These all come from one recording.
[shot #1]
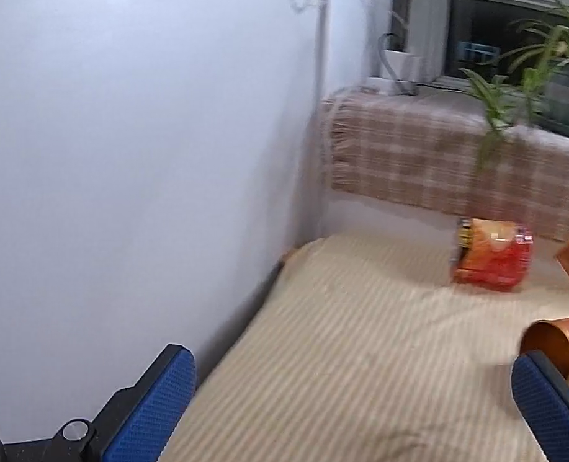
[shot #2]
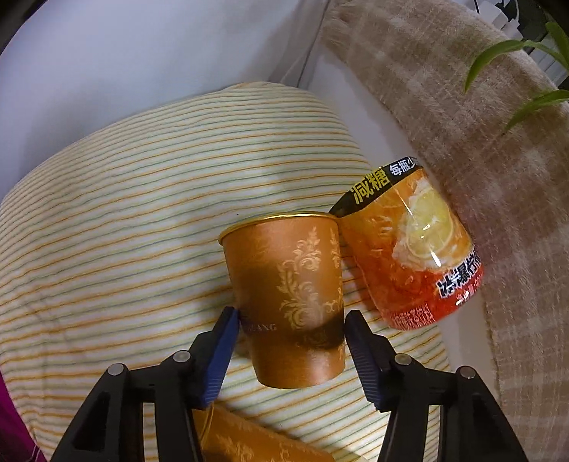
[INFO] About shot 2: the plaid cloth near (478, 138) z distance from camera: 9.4 centimeters
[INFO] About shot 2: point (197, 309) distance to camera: 12.2 centimeters
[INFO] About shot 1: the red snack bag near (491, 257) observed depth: 41.2 centimeters
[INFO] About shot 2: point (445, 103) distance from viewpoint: 10.7 centimeters
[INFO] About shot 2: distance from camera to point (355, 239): 12.5 centimeters
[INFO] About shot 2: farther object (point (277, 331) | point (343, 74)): point (343, 74)
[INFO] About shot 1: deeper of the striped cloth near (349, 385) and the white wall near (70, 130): the striped cloth
